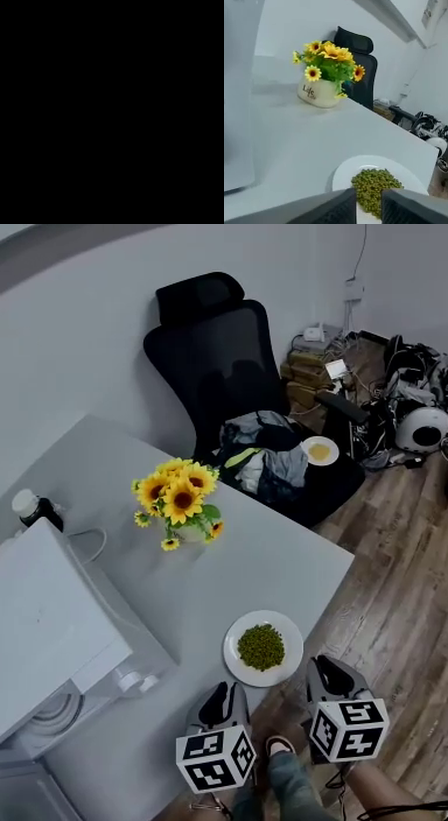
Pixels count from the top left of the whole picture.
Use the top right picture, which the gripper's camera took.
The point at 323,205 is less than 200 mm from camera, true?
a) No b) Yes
b
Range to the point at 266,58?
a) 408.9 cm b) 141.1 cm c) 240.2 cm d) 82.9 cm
d
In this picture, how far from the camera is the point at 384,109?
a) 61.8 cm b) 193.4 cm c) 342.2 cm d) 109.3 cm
b
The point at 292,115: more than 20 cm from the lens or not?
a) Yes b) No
a
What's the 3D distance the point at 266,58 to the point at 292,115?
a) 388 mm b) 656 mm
b
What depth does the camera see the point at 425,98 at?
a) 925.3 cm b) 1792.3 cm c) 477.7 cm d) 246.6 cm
d
